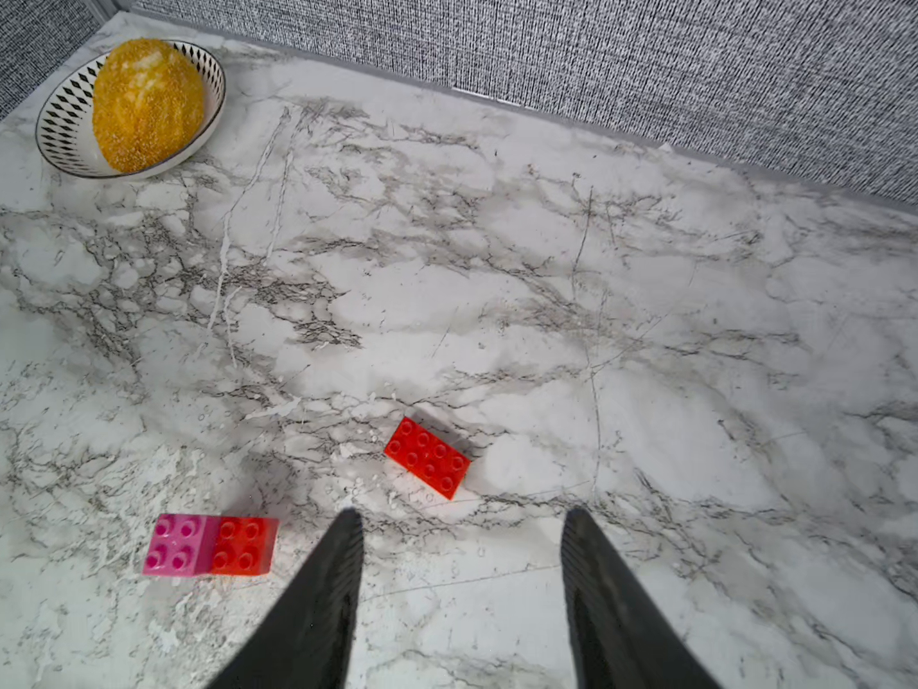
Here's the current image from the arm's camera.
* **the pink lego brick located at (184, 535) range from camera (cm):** 26.9
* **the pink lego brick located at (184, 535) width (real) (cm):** 3.8
